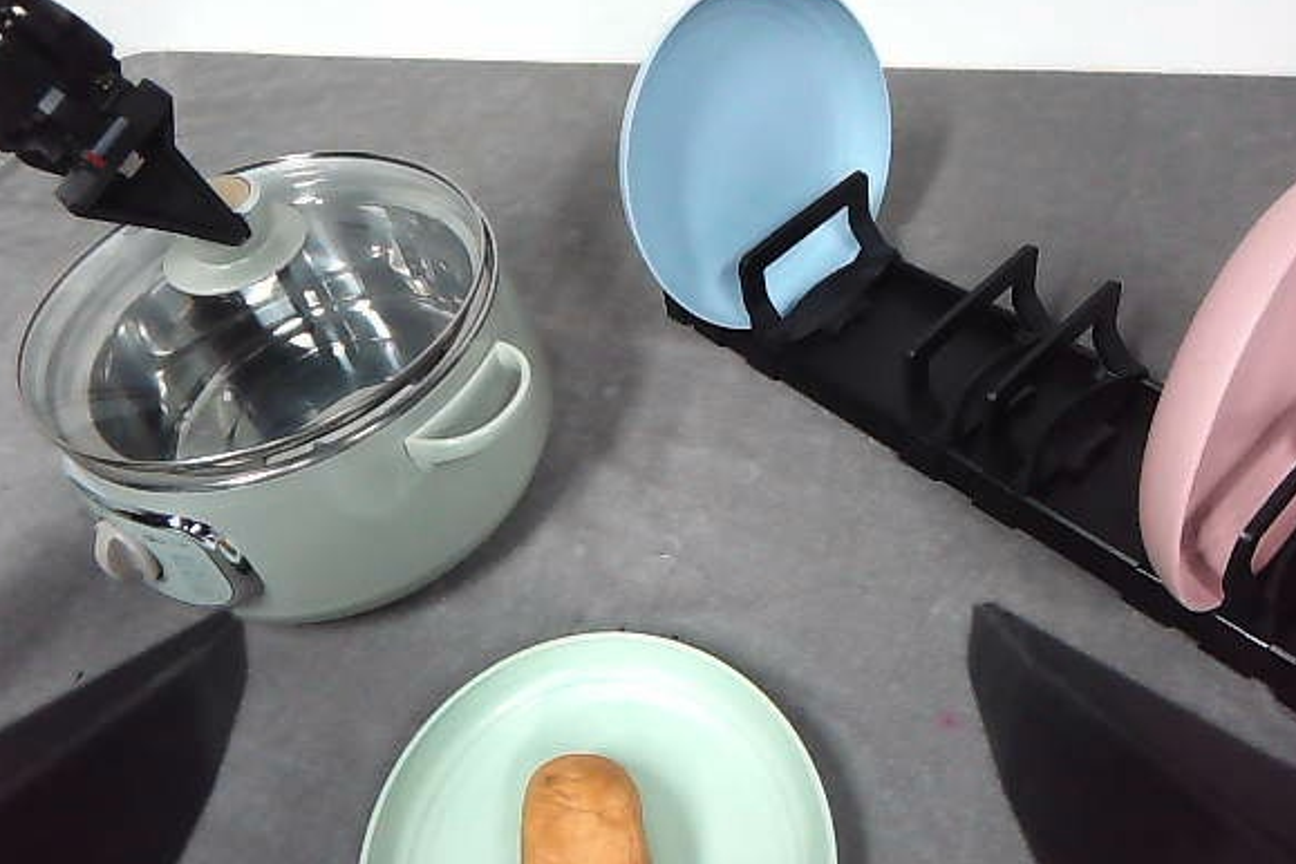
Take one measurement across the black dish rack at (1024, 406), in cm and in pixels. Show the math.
Actual size ≈ 13.0 cm
Edge pixels: (982, 508), (1121, 288)
Size in pixels = √((1121 − 982)² + (508 − 288)²) = 260 px
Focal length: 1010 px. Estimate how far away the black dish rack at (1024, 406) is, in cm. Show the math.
Distance from the camera = focal length × actual size / size in pixels = 1010 × 13.0 / 260 = 50.5 cm
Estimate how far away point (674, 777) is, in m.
0.454
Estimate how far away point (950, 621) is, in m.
0.487
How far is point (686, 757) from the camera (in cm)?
45.8
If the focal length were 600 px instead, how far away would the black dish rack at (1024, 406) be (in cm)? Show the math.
Distance from the camera = focal length × actual size / size in pixels = 600 × 13.0 / 260 = 30.0 cm
